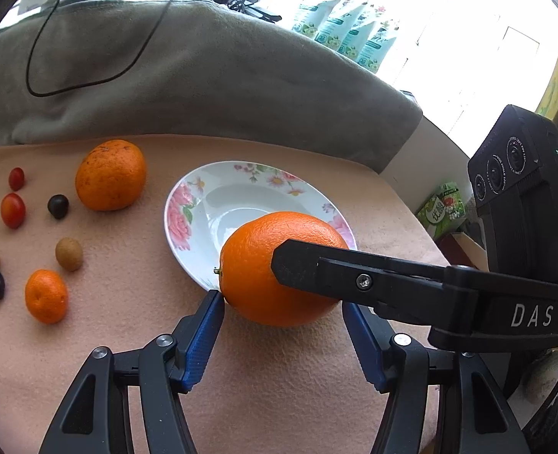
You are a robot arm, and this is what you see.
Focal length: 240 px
The range from the camera to the point at (359, 187) is 0.394 metres.
The point at (310, 198) sits 0.267 metres from the camera.
The distance separating the point at (359, 187) and the point at (110, 101) is roughly 0.401 metres.
The point at (437, 74) has a depth from the camera of 1.113 metres.
